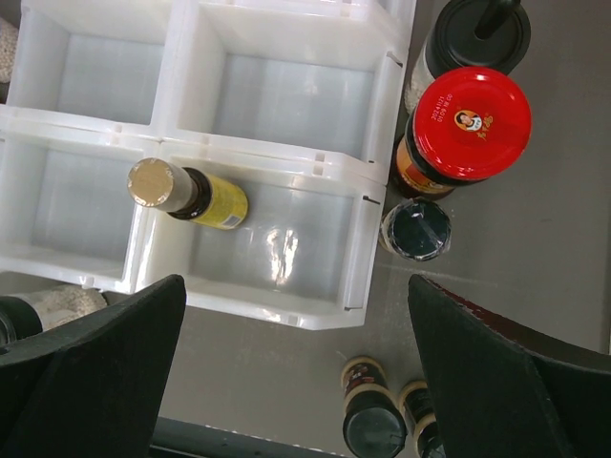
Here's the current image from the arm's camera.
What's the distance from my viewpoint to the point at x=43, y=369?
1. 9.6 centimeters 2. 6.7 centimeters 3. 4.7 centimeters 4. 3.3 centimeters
2
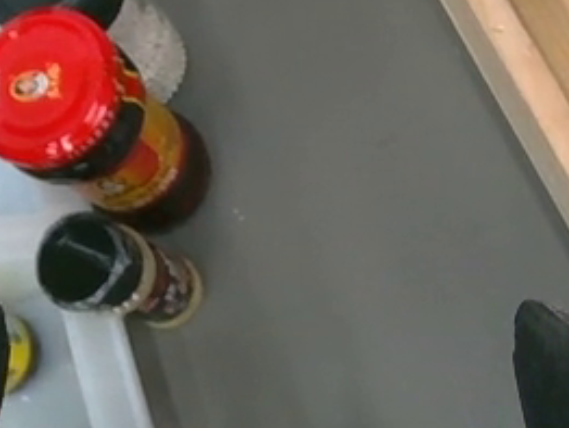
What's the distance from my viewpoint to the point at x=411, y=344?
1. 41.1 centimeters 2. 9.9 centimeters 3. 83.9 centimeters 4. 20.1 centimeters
1
